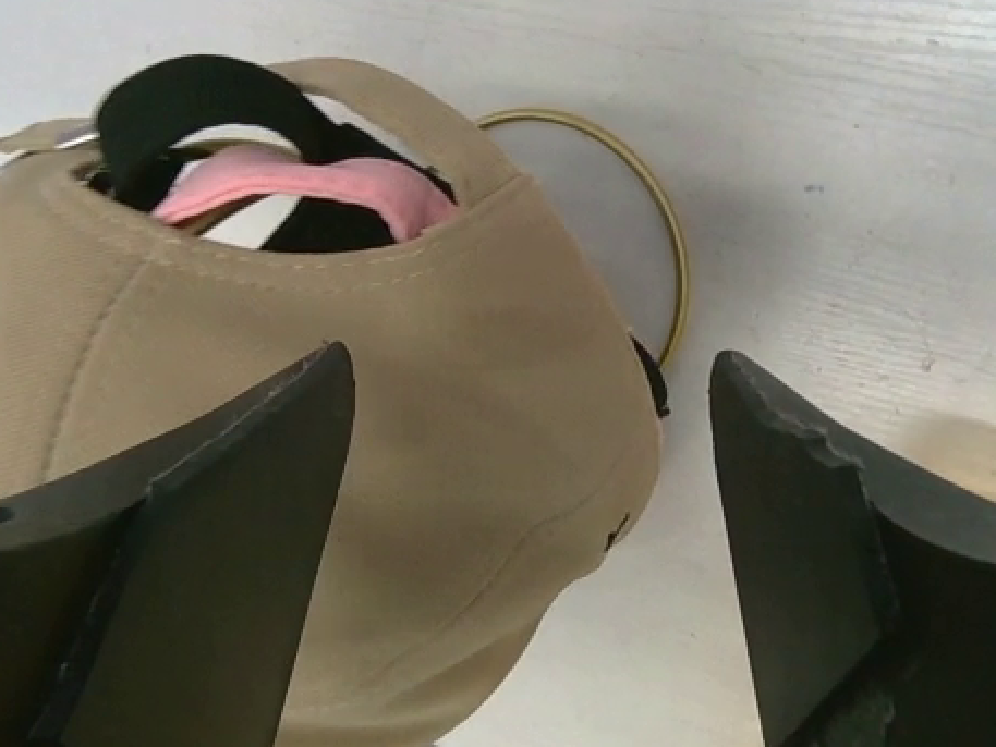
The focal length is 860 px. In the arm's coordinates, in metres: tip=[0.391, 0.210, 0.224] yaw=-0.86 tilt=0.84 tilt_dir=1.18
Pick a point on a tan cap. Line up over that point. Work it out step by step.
Tan cap: pixel (77, 327)
Where the gripper would land: (789, 243)
Gap right in the image ≈ -0.078 m
Gap up in the image ≈ 0.005 m (measured in the arm's xy plane; from this camera angle, the point appears below the landing spot)
Image right, in the arm's axes = (cos(yaw), sin(yaw)) = (cos(-0.86), sin(-0.86)) = (0.652, -0.758)
Image up, in the arm's axes = (-sin(yaw), cos(yaw)) = (0.758, 0.652)
Move = gap right × image right + gap up × image up = -0.078 × (0.652, -0.758) + 0.005 × (0.758, 0.652) = (-0.047, 0.062) m
Target = tip + move = (0.391, 0.210) + (-0.047, 0.062) = (0.344, 0.272) m
Distance to move = √((-0.047)² + 0.062²) = 0.078 m
Lined up before the move (within 0.02 m)? 0.078 ≥ 0.02, so no
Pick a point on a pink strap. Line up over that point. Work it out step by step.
Pink strap: pixel (247, 170)
Where the gripper would land: (789, 243)
Gap right in the image ≈ -0.061 m
Gap up in the image ≈ 0.034 m
Image right, in the arm's axes = (cos(yaw), sin(yaw)) = (cos(-0.86), sin(-0.86)) = (0.652, -0.758)
Image up, in the arm's axes = (-sin(yaw), cos(yaw)) = (0.758, 0.652)
Move = gap right × image right + gap up × image up = -0.061 × (0.652, -0.758) + 0.034 × (0.758, 0.652) = (-0.014, 0.068) m
Target = tip + move = (0.391, 0.210) + (-0.014, 0.068) = (0.377, 0.278) m
Distance to move = √((-0.014)² + 0.068²) = 0.069 m
Lined up before the move (within 0.02 m)? 0.069 ≥ 0.02, so no
